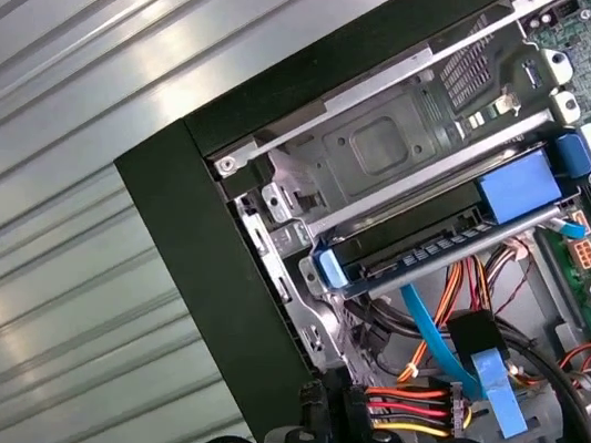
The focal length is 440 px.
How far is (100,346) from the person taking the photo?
1.261 ft

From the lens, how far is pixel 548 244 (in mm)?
312

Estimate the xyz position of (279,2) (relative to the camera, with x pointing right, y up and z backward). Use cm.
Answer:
(-1.2, 16.8, -33.8)

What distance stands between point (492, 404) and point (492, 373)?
0.045 feet

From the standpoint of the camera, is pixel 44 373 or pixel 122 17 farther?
pixel 44 373

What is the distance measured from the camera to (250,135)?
174 millimetres

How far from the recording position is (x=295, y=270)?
0.20m

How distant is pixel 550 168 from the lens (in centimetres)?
17.3

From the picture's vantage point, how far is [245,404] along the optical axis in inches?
7.20

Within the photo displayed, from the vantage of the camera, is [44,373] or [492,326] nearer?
[492,326]

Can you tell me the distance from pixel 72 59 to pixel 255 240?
11.34 inches

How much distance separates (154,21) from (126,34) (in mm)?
26

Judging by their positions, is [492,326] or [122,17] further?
[122,17]

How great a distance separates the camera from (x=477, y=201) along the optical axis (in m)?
0.18

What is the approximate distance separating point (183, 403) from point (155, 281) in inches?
4.32

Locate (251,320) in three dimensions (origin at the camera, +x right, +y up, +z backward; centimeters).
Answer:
(-1.8, -4.1, -18.0)

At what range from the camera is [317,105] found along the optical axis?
173mm
